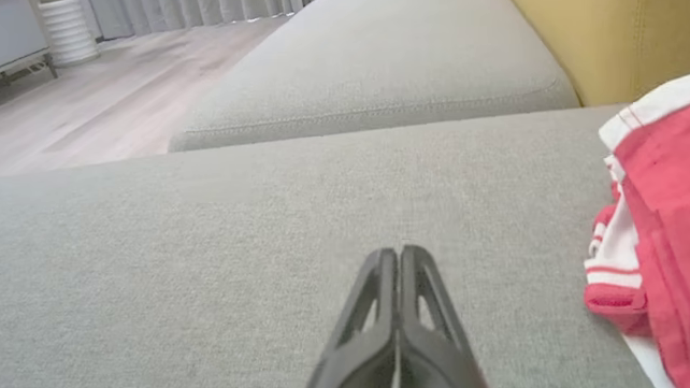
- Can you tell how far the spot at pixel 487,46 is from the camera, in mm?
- I'd estimate 764 millimeters.
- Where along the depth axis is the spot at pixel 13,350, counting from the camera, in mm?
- Looks like 284 millimeters.
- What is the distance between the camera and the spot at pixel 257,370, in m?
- It's about 0.235 meters away.
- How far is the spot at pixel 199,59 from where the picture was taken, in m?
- It's roughly 2.919 meters from the lens.
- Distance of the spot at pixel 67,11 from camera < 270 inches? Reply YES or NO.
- YES
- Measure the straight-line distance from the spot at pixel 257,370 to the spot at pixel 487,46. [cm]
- Roughly 65.2 centimeters.
